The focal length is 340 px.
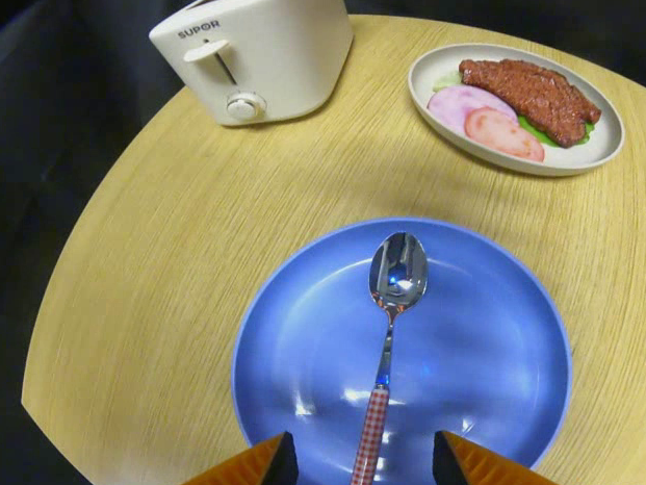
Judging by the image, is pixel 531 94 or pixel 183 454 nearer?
pixel 183 454

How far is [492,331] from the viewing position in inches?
7.09

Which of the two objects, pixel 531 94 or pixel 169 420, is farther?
pixel 531 94

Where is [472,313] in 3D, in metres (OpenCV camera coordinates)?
(0.091, 0.048, 0.189)

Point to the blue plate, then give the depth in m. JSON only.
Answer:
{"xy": [496, 353], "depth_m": 0.173}

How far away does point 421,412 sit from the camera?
17.1cm

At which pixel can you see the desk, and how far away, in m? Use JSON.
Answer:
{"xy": [158, 259], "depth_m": 0.281}

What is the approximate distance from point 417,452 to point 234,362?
127mm

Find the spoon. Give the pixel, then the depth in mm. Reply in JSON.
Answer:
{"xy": [386, 363], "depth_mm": 187}

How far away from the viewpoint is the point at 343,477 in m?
0.161

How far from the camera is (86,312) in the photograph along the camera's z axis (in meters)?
0.284

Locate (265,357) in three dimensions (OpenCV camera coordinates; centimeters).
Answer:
(-3.9, 8.3, 20.6)

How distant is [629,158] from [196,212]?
0.409m

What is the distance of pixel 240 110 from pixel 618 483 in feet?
1.490

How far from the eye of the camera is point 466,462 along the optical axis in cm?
9.2

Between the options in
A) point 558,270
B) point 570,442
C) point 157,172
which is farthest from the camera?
point 157,172

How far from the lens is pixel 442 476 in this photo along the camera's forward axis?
0.100 metres

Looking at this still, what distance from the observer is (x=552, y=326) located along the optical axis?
15.5cm

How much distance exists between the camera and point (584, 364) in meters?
0.159

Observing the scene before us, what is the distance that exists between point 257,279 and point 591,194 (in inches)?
10.84
